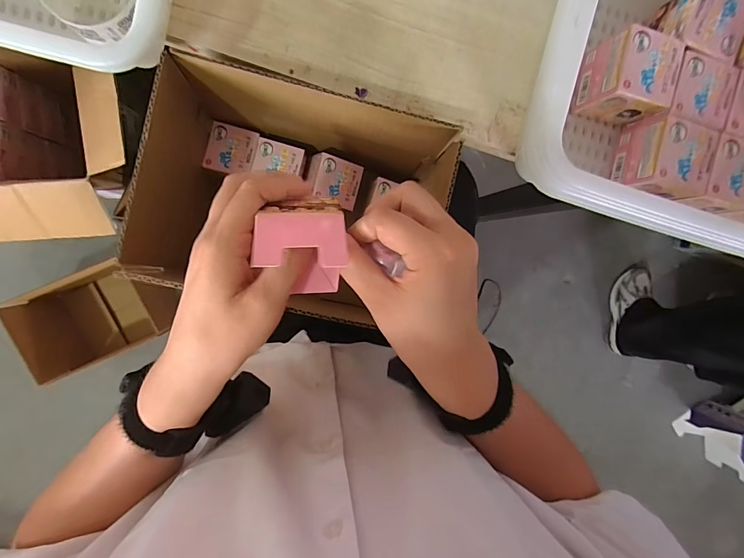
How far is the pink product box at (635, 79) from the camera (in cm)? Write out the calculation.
Endpoints: (639, 24), (615, 124)
Actual span ≈ 10.0 cm
Apparent span = sqrt((639 - 615)^2 + (124 - 24)^2) = 103 px
Focal length ≈ 390 px
Depth = focal length * actual span / apparent span = 390 * 10.0 / 103 = 37.9 cm
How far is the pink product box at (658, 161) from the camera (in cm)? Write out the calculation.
Endpoints: (617, 140), (710, 167)
Actual span ≈ 9.7 cm
Apparent span = sqrt((710 - 617)^2 + (167 - 140)^2) = 97 px
Depth = focal length * actual span / apparent span = 390 * 9.7 / 97 = 39.0 cm
